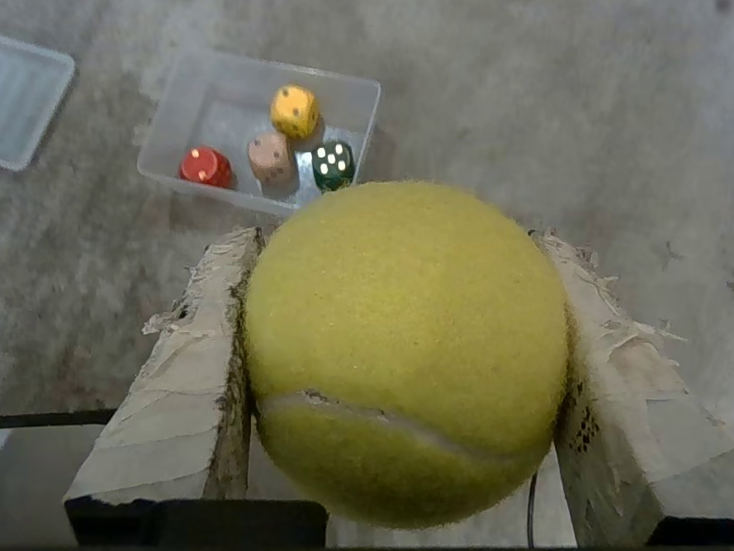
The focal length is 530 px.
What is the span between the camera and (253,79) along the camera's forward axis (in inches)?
26.80

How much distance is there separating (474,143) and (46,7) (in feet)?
2.201

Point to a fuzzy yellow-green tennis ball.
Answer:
[400,342]

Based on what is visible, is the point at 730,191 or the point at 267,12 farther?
the point at 267,12

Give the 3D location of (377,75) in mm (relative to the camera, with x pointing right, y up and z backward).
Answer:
(13, 271, -725)

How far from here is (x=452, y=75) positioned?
28.30 inches

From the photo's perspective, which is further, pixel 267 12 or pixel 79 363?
pixel 267 12

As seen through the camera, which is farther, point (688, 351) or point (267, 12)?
point (267, 12)

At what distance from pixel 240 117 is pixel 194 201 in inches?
5.24

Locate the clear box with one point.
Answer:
(191, 87)

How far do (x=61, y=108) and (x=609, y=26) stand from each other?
76.9cm

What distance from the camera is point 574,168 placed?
68.0 centimetres

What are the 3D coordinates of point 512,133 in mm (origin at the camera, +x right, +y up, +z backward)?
(187, 184, -696)

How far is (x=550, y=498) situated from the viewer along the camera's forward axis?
23.57 inches

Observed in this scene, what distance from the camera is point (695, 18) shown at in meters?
0.716

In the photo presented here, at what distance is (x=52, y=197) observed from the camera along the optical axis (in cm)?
71.5

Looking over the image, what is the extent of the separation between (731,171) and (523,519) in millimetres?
494

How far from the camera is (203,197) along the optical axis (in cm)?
70.3

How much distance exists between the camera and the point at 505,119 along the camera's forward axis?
0.701 meters
